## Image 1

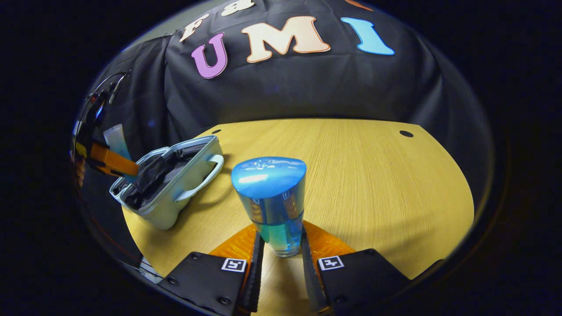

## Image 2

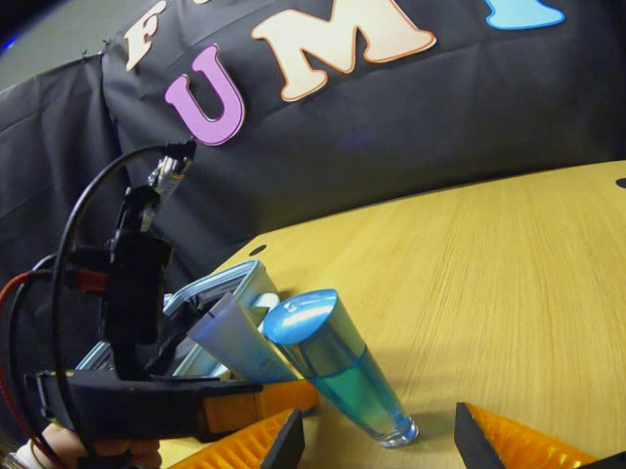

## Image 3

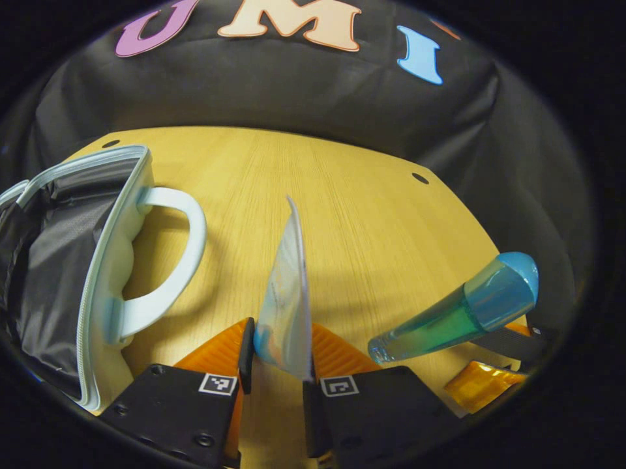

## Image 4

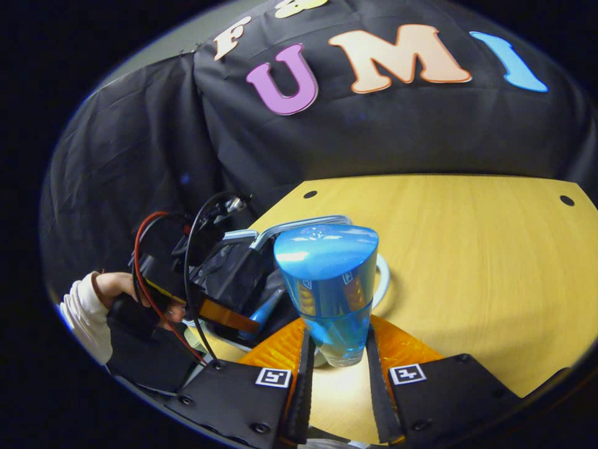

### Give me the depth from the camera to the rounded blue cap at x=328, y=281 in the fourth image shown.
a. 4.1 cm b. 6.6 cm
b. 6.6 cm

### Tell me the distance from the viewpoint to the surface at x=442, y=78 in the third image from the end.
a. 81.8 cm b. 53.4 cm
b. 53.4 cm

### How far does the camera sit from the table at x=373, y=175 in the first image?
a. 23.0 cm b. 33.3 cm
a. 23.0 cm

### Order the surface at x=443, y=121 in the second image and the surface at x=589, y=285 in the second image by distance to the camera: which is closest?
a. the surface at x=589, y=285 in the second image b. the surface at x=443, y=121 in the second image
a. the surface at x=589, y=285 in the second image

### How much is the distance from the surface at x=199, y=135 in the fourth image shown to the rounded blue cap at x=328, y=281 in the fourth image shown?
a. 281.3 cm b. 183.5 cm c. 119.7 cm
c. 119.7 cm

